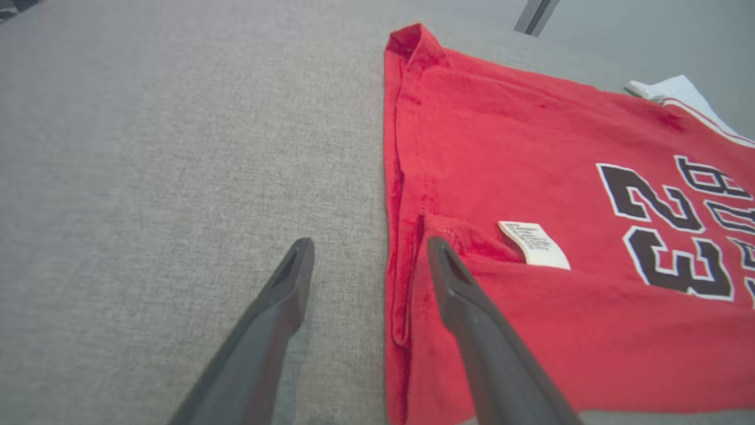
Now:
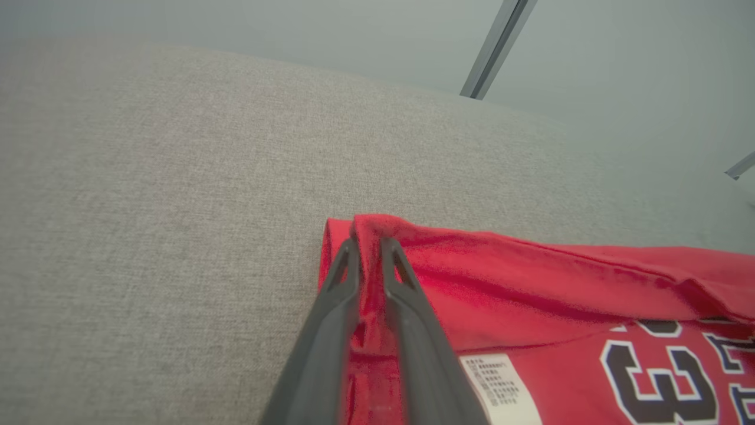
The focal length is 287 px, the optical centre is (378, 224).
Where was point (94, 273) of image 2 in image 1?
[228, 100]
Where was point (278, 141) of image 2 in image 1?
[348, 39]
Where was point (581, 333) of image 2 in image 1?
[595, 185]
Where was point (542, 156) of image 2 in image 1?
[581, 74]
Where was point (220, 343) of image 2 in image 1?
[316, 146]
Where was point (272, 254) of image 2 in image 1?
[349, 104]
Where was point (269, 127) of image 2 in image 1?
[340, 30]
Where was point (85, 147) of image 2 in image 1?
[206, 32]
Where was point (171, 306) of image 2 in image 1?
[282, 122]
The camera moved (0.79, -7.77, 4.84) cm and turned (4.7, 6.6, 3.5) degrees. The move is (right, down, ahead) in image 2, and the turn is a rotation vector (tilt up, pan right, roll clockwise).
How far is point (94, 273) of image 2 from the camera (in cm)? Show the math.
Same point in image 1: (228, 100)
Lens distortion: too large to triangulate
Estimated depth ≈ 11.8 cm
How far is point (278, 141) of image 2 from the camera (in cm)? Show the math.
Same point in image 1: (348, 39)
Lens distortion: small
Without the rotation = (348, 39) rotated by (-4.7, -6.6, -3.5) degrees = (306, 70)
Shift in y = 70 - 141 = -71 px
Pixels from centre = 70 - 224 = -154 px
Depth = (focal length * move down - pixels from centre * move ahead) / shift = (287 * (-7.77) - (-154) * 4.84) / (-71) = (-2229.99 - (-745.36)) / (-71) = -1484.63 / (-71) = 20.9 cm
